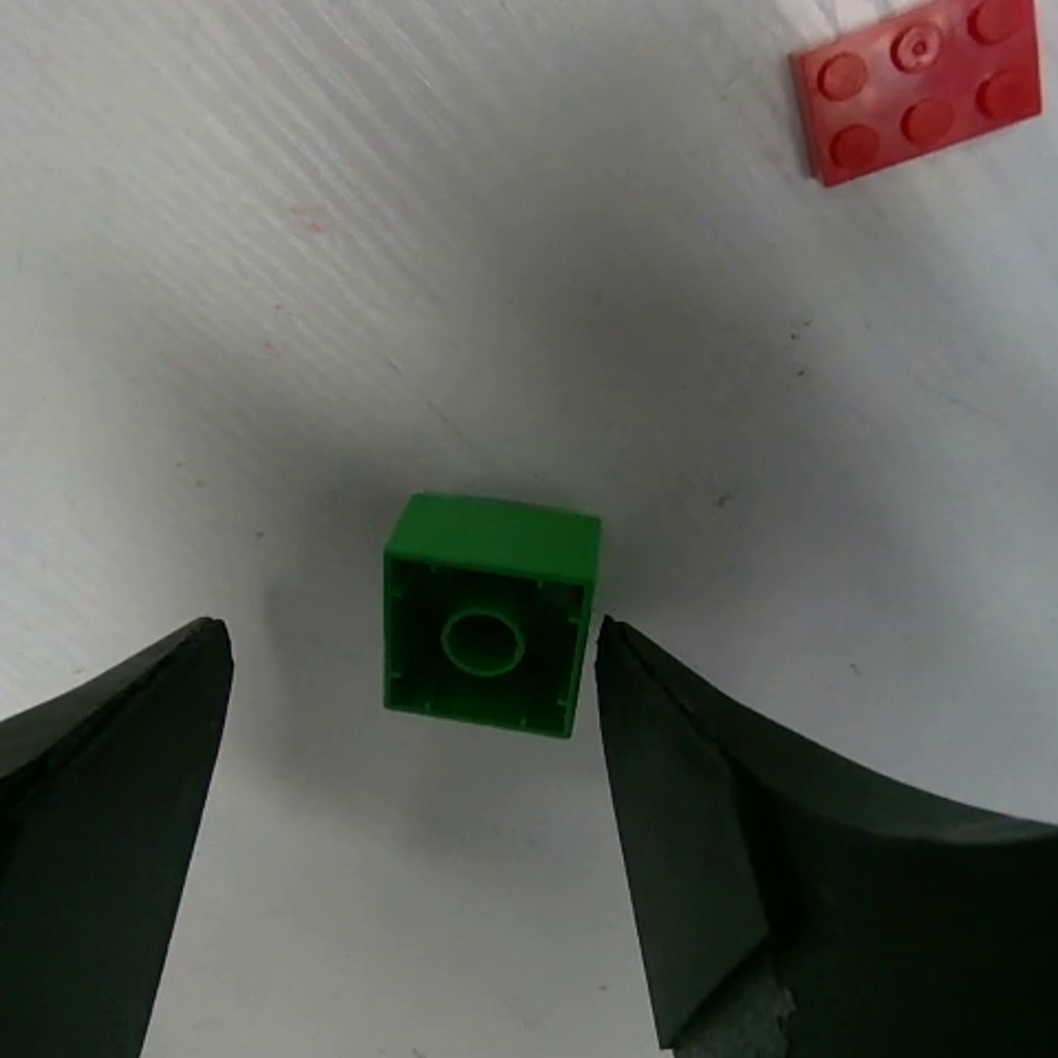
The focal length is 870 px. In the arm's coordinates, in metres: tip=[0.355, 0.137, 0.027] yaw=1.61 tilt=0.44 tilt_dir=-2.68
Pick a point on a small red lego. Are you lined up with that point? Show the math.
Small red lego: at (940, 76)
Going straight down, the gripper lands at: (411, 638)
Offset right in the picture: about 0.065 m
Offset up in the picture: about 0.087 m
Picture right, in the arm's axes = (cos(yaw), sin(yaw)) = (cos(1.61), sin(1.61)) = (-0.039, 0.999)
Picture up, in the arm's axes = (-sin(yaw), cos(yaw)) = (-0.999, -0.039)
Move = offset right * picture right + offset up * picture up = 0.065 * (-0.039, 0.999) + 0.087 * (-0.999, -0.039) = (-0.089, 0.062) m
Target = tip + move = (0.355, 0.137) + (-0.089, 0.062) = (0.266, 0.199) m
Distance to move = sqrt((-0.089)^2 + 0.062^2) = 0.108 m
Lined up (within 0.02 m)? 0.108 >= 0.02, so no
